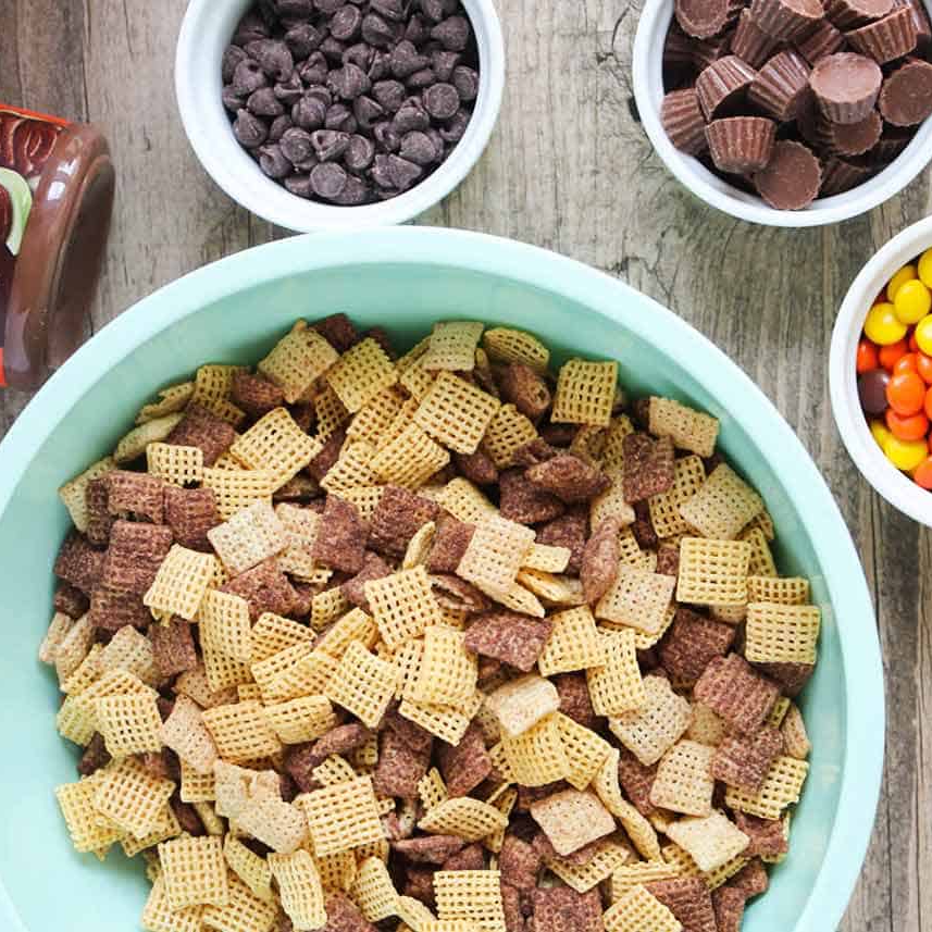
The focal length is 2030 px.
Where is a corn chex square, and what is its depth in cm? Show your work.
Position in the image: (342, 816)
Endpoints: (309, 829), (376, 803)
Apparent span = √((376 − 309)² + (829 − 803)²) = 72 px
Actual span ≈ 1.9 cm
Distance = focal length × actual span ÷ apparent span = 2030 × 1.9 ÷ 72 = 53.6 cm
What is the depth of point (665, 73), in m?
0.582
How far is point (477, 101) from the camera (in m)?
0.573
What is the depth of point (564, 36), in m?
0.593
